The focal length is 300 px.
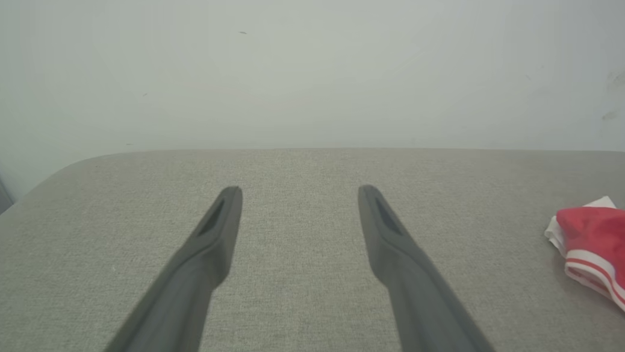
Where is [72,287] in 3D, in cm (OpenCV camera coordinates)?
(-20.5, 9.5, 24.2)

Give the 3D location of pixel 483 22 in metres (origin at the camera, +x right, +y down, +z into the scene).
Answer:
(0.327, -0.296, 0.552)

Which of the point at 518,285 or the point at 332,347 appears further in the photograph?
the point at 518,285

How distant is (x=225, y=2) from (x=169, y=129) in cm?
28.2

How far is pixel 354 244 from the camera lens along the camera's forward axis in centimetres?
28.8

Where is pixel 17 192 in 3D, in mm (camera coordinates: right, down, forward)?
(-716, 40, 678)

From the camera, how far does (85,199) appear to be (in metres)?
0.352

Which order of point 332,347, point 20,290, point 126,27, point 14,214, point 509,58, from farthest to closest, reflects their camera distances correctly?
point 509,58 → point 126,27 → point 14,214 → point 20,290 → point 332,347

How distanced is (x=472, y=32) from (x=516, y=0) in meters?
0.096

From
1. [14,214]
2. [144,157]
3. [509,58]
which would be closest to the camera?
[14,214]

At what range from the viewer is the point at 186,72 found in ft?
1.851

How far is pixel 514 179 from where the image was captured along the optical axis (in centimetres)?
40.5

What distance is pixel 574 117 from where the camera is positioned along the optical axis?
0.669 m

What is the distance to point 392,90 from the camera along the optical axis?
1.999 ft

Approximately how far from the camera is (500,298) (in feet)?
0.800

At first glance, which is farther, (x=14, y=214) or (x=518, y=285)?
(x=14, y=214)

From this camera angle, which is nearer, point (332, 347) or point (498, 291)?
point (332, 347)

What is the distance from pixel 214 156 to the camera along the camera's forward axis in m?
0.458

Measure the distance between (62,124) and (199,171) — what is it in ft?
1.407

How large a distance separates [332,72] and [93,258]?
19.17 inches

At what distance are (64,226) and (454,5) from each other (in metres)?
0.689

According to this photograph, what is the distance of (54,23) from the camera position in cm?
50.3

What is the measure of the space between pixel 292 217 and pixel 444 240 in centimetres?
15.8
